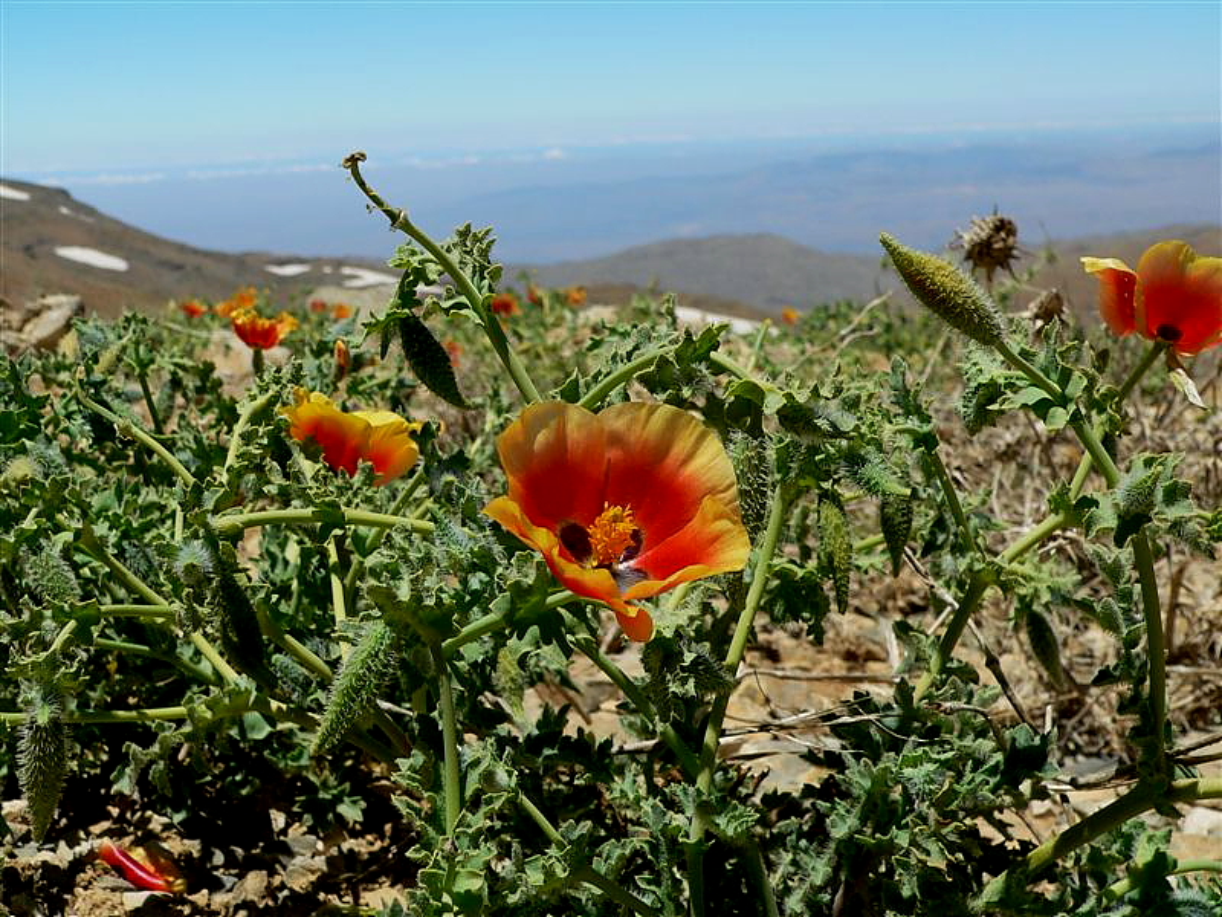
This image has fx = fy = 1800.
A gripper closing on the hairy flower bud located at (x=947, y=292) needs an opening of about 11 millimeters.
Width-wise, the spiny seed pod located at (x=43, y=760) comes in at 11 millimeters.
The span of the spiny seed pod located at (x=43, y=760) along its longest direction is 34 millimeters.
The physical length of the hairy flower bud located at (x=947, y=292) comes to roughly 35 millimeters.
